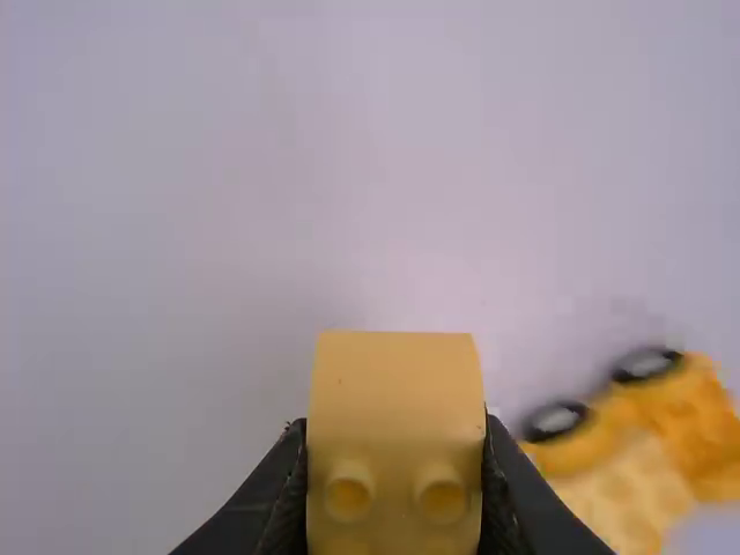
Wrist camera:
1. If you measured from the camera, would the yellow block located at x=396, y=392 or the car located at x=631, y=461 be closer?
the yellow block
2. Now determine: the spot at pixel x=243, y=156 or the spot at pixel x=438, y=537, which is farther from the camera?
the spot at pixel x=243, y=156
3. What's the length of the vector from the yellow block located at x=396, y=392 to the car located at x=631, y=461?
5.1 inches
